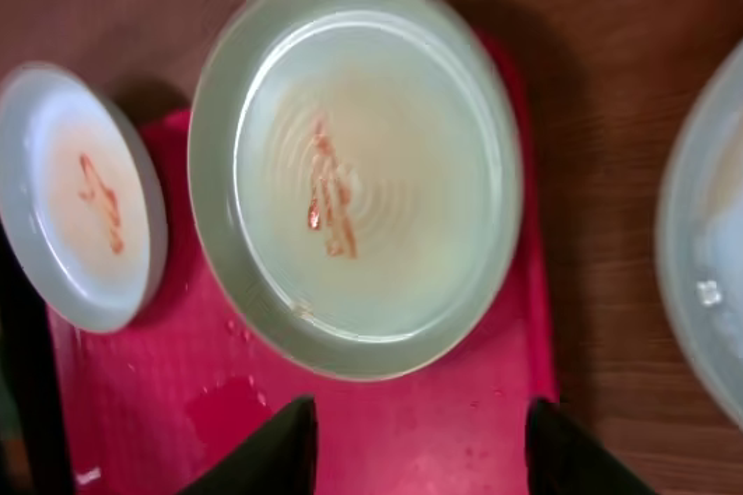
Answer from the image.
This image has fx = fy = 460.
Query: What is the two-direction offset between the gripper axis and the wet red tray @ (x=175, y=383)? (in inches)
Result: left: 6.7 in, down: 5.6 in
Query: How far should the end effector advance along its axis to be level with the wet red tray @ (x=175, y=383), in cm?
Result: 17.2 cm
